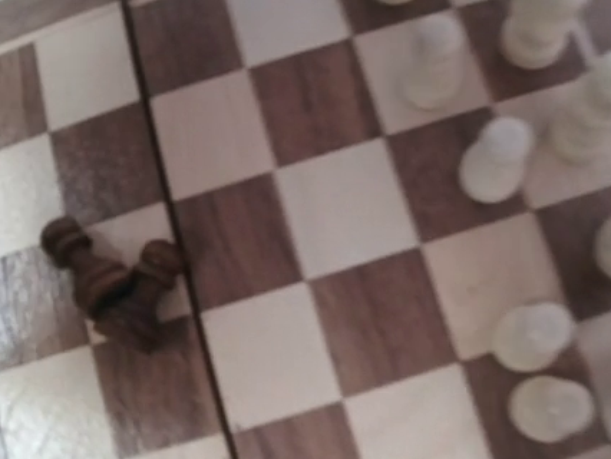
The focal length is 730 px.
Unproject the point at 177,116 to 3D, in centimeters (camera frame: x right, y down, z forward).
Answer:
(-3.5, -3.0, 19.6)

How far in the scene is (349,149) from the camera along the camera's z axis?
0.620 feet

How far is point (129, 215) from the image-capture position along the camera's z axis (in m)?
0.191

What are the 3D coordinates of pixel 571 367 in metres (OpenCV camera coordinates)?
(0.065, 0.034, 0.170)

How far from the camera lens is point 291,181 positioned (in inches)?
7.41

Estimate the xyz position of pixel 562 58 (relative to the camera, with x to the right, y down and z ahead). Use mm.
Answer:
(70, -47, 190)

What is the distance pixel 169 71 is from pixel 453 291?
98 millimetres

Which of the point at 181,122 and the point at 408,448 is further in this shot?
the point at 181,122

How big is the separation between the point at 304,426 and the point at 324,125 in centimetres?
7.7

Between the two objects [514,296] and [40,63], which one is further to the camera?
[40,63]

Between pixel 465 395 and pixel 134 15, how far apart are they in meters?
0.139

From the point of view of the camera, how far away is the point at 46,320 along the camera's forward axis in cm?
18.6

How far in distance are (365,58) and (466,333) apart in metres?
0.078

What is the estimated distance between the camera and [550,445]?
16.6 cm

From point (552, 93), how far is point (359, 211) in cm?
6.1

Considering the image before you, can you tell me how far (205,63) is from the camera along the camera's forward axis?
0.653 feet

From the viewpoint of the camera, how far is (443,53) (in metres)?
0.166

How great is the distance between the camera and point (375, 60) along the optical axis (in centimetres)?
19.4

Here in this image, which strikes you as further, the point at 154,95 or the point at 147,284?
the point at 154,95

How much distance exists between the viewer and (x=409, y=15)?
0.197 metres

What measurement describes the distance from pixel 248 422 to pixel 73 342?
0.050 metres
